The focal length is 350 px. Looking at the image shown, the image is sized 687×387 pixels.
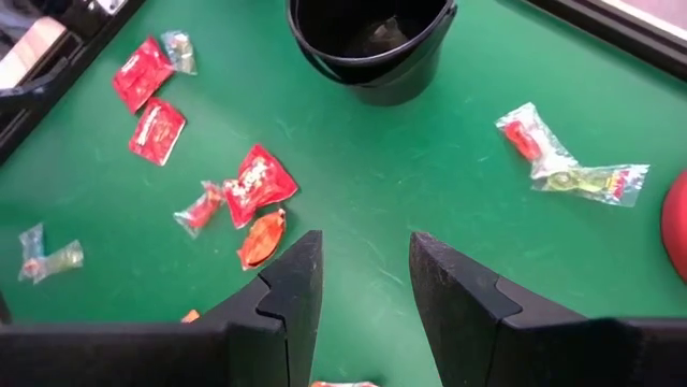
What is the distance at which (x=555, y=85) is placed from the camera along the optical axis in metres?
0.340

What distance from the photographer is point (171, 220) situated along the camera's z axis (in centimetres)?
43.4

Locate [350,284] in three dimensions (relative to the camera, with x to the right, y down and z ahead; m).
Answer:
(0.008, 0.093, 0.354)

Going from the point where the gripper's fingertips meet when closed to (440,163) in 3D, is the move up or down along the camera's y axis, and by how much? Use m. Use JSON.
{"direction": "up", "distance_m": 0.047}

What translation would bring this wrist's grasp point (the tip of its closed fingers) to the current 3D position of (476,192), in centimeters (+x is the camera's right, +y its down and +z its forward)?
(11.9, -1.8, 23.0)

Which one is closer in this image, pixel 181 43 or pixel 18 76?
pixel 181 43

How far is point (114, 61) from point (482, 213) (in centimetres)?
56.6

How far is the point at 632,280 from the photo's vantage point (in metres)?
0.287

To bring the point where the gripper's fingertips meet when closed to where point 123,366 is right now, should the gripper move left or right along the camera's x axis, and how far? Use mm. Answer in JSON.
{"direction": "left", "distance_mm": 33}

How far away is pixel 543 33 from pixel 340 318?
355mm

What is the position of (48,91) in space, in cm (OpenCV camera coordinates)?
(-45.3, -15.4, 53.4)

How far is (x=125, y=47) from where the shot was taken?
0.530 meters

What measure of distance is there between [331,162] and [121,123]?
32.7 cm

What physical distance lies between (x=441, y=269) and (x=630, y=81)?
14.30 inches

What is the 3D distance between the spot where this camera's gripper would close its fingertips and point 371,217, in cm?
25.4

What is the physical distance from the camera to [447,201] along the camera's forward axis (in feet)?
1.132

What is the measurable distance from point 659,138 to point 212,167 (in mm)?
460

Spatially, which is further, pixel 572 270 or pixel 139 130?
pixel 139 130

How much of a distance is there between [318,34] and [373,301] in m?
0.271

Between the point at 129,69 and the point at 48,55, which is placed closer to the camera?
the point at 129,69

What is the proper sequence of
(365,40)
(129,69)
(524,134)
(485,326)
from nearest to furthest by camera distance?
(485,326) → (524,134) → (365,40) → (129,69)

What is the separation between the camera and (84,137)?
0.513m

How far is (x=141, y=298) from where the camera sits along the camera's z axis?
421 mm

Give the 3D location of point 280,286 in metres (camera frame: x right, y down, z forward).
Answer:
(-0.012, 0.019, 0.070)

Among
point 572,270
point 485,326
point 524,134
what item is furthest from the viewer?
point 524,134

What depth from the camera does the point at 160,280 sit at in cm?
41.9

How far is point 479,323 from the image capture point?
6.5 centimetres
